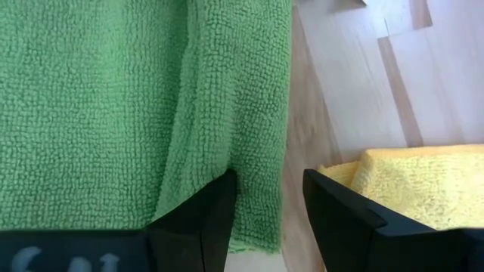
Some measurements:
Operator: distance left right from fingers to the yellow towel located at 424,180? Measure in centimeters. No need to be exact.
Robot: Best guess: 9 centimeters to the right.
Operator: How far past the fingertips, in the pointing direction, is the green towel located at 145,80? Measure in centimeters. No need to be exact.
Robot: Estimated 3 centimeters.
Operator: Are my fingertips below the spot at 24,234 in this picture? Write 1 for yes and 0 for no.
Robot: 0.
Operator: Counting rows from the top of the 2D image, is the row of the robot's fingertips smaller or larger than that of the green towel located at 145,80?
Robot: The row number is larger for the robot's fingertips.
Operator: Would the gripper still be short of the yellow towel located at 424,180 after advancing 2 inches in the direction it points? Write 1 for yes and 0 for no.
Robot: 0
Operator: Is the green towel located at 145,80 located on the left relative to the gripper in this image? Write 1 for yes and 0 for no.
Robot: 1
